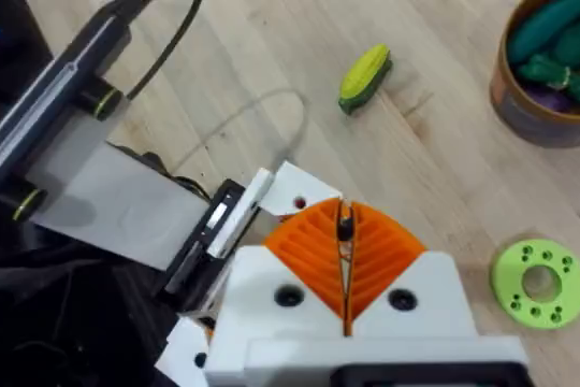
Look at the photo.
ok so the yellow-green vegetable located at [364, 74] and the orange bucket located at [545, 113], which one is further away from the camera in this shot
The farther one is the yellow-green vegetable.
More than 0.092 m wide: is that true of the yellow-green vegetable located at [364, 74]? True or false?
False.
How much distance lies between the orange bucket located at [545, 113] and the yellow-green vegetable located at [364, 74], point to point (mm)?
approx 198 mm
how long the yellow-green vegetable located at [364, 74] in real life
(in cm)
About 8.9 cm, I think.
